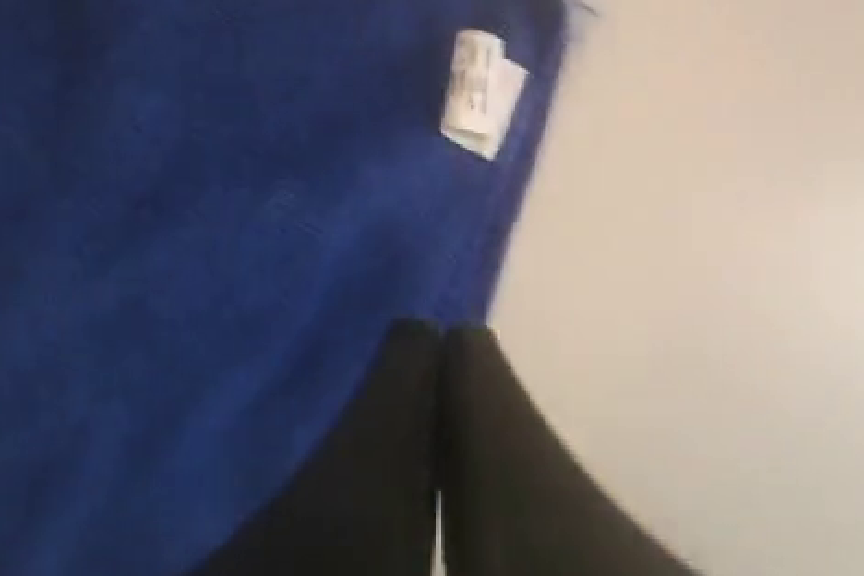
How far should the jaws open to grab the tag? Answer in m. A rough figure will do. 0.02
Camera-to-tag range? Answer in m. A rough figure will do. 0.23
Measure longest side of the tag. Answer in m. A rough figure will do. 0.03
